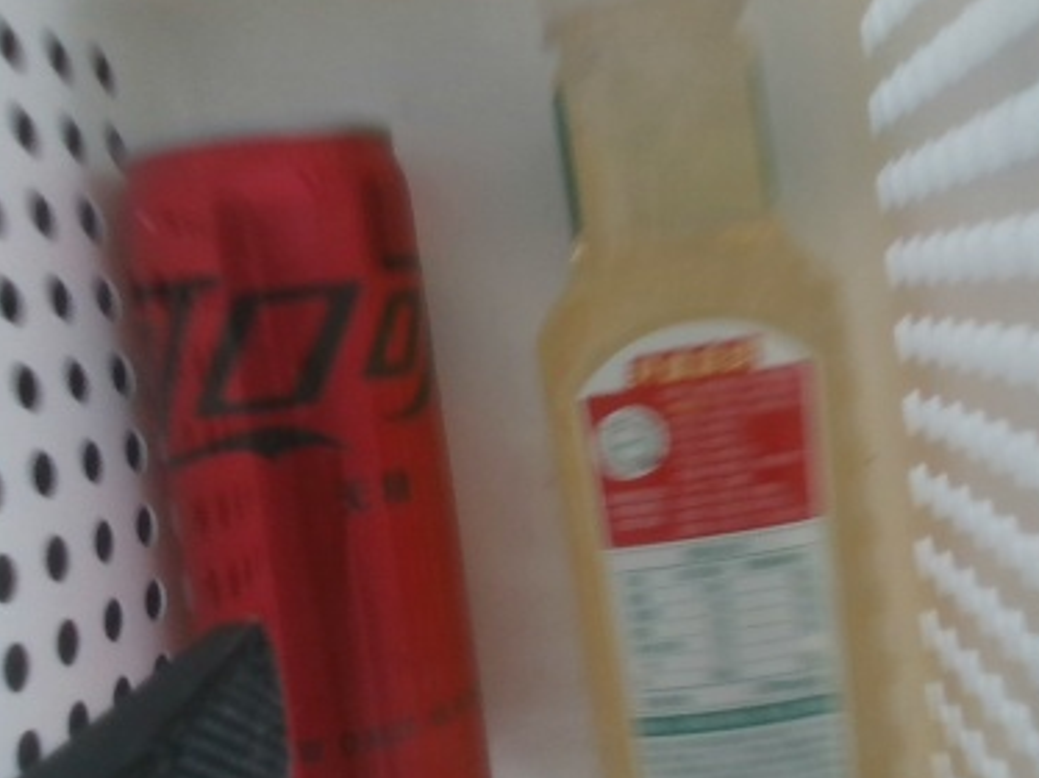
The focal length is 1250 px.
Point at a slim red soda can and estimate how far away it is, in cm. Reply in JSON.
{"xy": [318, 476], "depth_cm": 22.4}
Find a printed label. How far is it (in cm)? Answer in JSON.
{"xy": [720, 493], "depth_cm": 20.9}
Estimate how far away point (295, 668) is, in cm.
22.3
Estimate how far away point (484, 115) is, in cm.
25.9
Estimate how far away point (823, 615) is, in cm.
21.2
